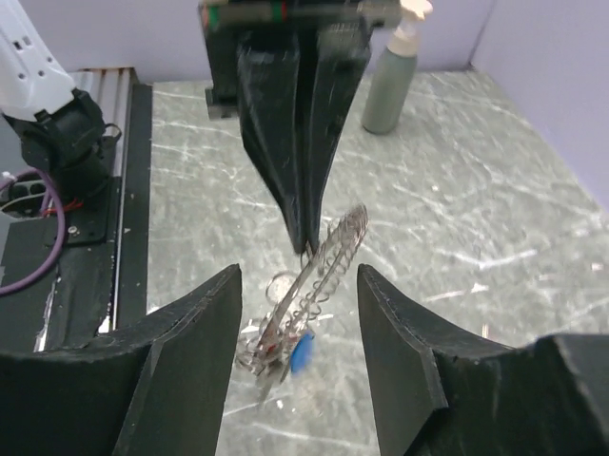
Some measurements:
Is point (119, 267) farther from the camera than point (569, 189)? (yes/no)
Answer:
No.
does point (594, 311) exceed 0.3 metres in distance from the camera
(yes/no)
Answer:
Yes.
How much is the distance from point (62, 338) to point (569, 189)? Round it.
Answer:
0.77 metres
Answer this for the image: point (324, 343) closer to the camera than point (227, 228)? (yes/no)
Answer:
Yes.
How far away from the viewer does point (62, 338) sit? Round it.
Answer:
The camera is 0.40 metres from point (62, 338).
Depth estimate for point (49, 279), please. Round it.
Answer:
Approximately 0.43 metres.
